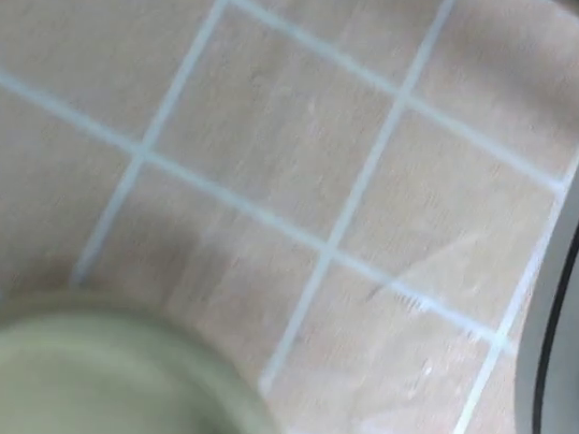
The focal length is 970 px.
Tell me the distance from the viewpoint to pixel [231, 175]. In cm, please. About 22 cm.
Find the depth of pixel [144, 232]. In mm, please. About 211 mm.
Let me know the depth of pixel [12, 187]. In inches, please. About 8 in.
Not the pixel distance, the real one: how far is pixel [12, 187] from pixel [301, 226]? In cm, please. About 6 cm.
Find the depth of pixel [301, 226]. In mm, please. About 219 mm.
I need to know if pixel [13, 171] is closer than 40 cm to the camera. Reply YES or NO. YES.
